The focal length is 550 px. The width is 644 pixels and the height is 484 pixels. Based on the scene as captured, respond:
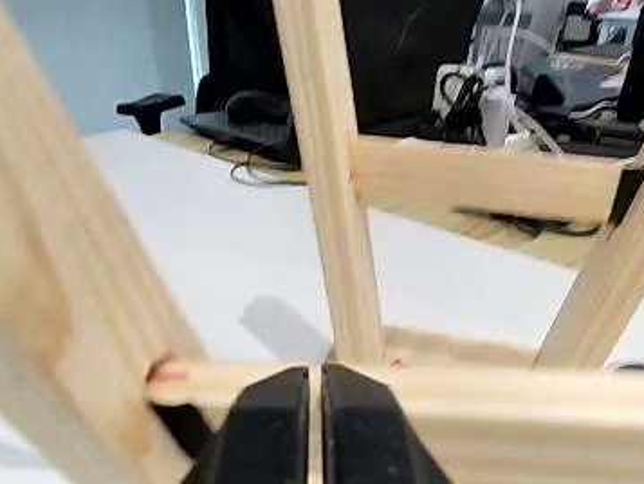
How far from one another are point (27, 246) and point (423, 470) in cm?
7.0

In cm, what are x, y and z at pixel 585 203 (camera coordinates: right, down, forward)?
(10.5, -1.4, 22.8)

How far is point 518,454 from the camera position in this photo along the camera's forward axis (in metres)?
0.097

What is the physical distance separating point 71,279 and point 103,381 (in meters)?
0.021

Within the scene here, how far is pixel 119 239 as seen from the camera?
104mm

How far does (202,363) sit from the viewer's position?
11.1cm

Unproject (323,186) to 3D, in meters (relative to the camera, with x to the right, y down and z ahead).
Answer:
(0.001, -0.024, 0.262)

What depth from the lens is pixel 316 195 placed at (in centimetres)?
26.5

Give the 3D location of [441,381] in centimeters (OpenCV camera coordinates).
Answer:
(2.2, 2.6, 10.0)

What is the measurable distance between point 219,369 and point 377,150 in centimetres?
17.0

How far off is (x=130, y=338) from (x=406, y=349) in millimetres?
252

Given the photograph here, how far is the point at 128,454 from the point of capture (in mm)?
105

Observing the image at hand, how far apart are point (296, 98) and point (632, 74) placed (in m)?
0.908

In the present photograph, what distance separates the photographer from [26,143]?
0.087m

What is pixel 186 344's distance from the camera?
11.7cm

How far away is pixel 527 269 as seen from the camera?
1.470 feet

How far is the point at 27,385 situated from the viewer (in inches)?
3.64
